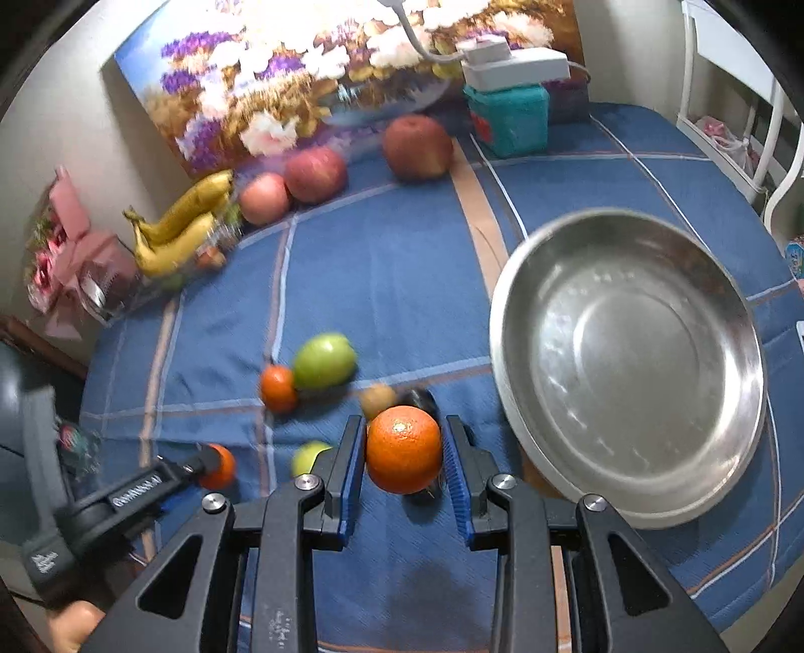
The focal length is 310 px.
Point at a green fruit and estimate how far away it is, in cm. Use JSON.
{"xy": [325, 361], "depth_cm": 21.3}
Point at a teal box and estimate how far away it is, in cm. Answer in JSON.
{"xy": [509, 118], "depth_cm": 24.3}
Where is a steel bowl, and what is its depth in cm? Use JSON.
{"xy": [629, 363], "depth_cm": 17.6}
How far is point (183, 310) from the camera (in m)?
0.355
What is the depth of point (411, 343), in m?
0.230
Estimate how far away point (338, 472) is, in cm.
8.1
